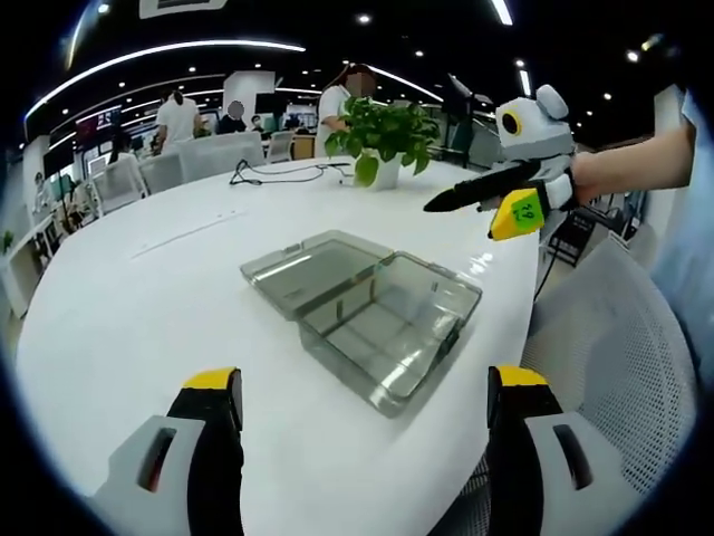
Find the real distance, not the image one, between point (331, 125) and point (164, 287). Roughly 141.0 centimetres.
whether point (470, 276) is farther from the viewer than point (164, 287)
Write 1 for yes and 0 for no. 1
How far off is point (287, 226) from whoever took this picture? Roughly 43.3 centimetres.
